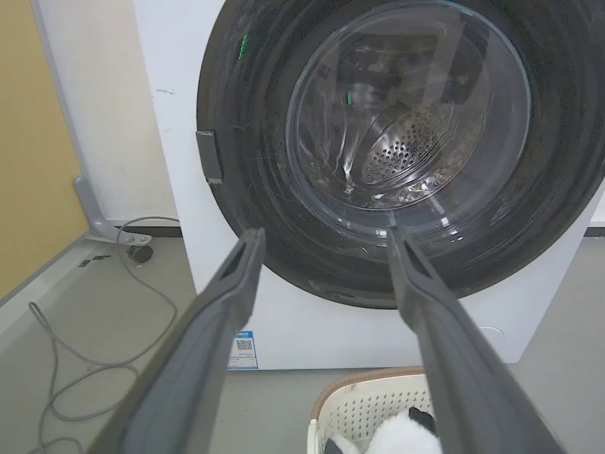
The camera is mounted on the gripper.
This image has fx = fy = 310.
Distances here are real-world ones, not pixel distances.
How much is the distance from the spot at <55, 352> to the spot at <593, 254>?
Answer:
1.578 m
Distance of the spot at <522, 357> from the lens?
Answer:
0.644 m
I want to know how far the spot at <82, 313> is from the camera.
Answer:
0.838 m
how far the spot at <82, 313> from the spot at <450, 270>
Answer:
0.893 m
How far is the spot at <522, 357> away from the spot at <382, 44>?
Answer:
0.710 m
